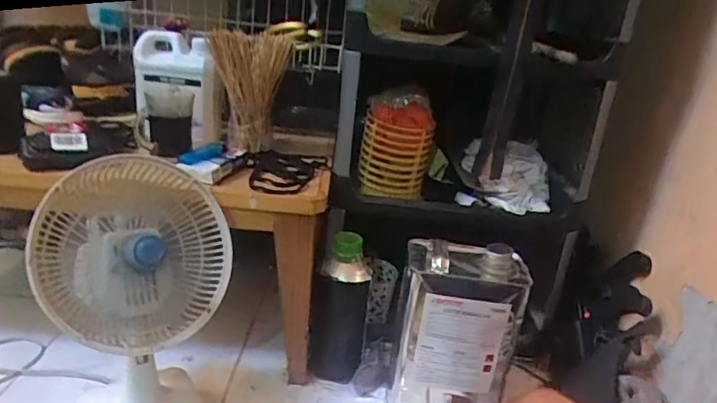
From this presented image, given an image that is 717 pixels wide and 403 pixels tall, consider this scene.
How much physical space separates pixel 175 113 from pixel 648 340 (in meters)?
0.790

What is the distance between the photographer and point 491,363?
732mm

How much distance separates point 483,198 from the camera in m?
0.858

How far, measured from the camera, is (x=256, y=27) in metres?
0.945

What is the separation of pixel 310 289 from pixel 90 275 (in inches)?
11.22

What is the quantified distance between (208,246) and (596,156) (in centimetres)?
60.2

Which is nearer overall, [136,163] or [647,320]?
[136,163]

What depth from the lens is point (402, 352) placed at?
823 millimetres

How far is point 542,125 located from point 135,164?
674mm

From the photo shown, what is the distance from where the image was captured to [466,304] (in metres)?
0.698

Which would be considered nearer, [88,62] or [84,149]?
[84,149]

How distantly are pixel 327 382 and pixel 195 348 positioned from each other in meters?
0.216

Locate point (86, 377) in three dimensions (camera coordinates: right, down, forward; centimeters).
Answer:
(-38.6, 25.0, 74.7)

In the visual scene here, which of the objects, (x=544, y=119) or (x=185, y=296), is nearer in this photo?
(x=185, y=296)

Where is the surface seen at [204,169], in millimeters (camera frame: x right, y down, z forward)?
(-203, -43, 694)

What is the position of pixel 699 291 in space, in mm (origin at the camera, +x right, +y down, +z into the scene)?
(471, 125, 725)

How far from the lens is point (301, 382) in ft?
2.654

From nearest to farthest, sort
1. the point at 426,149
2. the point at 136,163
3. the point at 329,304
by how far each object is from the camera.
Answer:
1. the point at 136,163
2. the point at 329,304
3. the point at 426,149

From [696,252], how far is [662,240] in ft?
0.165

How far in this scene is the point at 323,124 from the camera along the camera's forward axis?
105.3 cm

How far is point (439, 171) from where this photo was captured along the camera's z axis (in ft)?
3.091

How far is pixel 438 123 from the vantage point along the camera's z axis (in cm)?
87.0

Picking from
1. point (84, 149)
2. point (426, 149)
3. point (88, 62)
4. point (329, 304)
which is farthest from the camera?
point (88, 62)
